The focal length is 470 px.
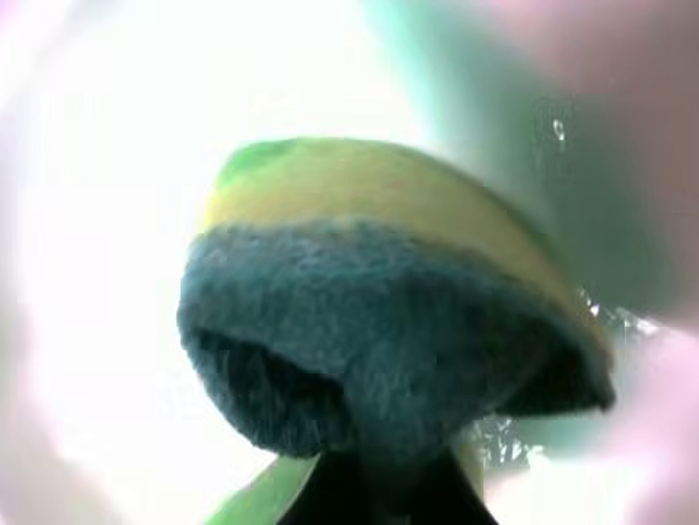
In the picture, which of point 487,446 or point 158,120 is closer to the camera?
point 158,120

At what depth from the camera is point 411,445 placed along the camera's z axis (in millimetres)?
71

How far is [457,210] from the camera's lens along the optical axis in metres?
0.075

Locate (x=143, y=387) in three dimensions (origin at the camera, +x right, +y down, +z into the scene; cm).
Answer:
(-4.3, 2.6, 10.3)

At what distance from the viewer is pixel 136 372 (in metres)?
0.101

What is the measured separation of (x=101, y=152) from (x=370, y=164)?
42 mm

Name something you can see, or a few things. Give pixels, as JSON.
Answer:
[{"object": "sponge", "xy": [377, 277]}]

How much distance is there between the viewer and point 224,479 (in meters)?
0.116

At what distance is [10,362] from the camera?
98 millimetres

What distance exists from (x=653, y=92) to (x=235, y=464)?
11.4 centimetres

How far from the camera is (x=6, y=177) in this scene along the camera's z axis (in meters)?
0.079

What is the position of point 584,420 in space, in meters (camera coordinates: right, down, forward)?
(0.057, 0.038, 0.109)

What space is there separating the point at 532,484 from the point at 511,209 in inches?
3.11

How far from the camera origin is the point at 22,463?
11.1cm

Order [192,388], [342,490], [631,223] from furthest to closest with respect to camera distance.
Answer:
[192,388], [631,223], [342,490]

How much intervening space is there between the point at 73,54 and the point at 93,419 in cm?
7.5

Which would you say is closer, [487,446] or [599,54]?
[599,54]

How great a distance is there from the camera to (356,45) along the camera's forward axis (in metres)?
0.068
